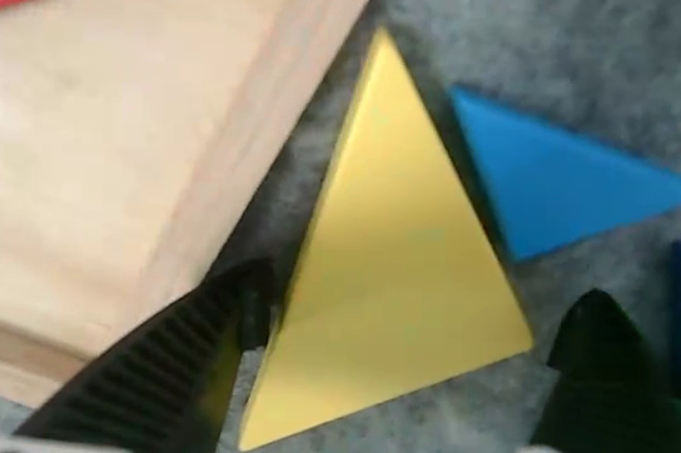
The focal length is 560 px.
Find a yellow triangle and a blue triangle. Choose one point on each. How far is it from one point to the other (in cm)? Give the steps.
Yellow triangle: at (401, 304), depth ≈ 11.1 cm
Blue triangle: at (560, 188), depth ≈ 9.8 cm
Difference across the image ≈ 3.4 cm
Depth difference = 11.1 - 9.8 = 1.3 cm
Total distance = √(difference across the image² + depth difference²) = √(3.4² + 1.3²) = 3.6 cm
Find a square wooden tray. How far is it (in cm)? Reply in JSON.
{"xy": [84, 135], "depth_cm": 10.2}
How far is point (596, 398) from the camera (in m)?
0.084
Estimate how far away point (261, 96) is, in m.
0.094
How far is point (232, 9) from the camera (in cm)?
9.2
